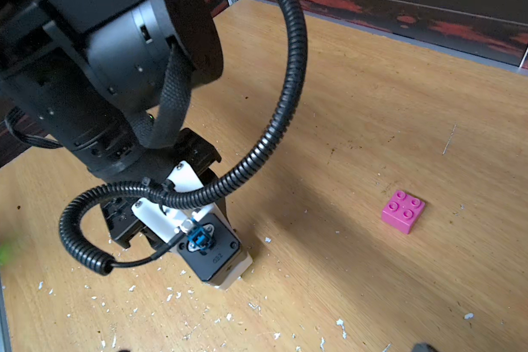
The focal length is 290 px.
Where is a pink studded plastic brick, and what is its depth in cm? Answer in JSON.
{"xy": [403, 209], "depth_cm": 30.3}
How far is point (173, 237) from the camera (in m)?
0.19
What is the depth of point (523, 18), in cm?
37.2
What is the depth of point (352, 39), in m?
0.53
